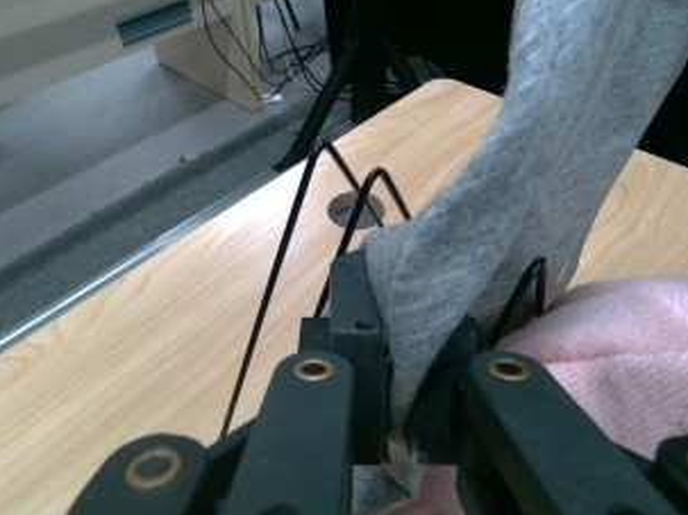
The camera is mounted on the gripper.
Need to know if the spot at pixel (x=110, y=121) is further from the camera than the spot at pixel (x=66, y=218).
yes
Depth ordering question: the spot at pixel (x=518, y=132) in front of the spot at pixel (x=210, y=200) relative to the camera?
yes
I want to know how far the spot at pixel (x=387, y=373) is from the camera. Round it.
8 centimetres
Estimate depth: the spot at pixel (x=564, y=414). Round it.
6 centimetres
Tell me the distance from the viewpoint to the spot at pixel (x=114, y=14). Round it.
116 centimetres
what is distance between the spot at pixel (x=518, y=132) and the spot at pixel (x=387, y=373)
Round it.
4 centimetres
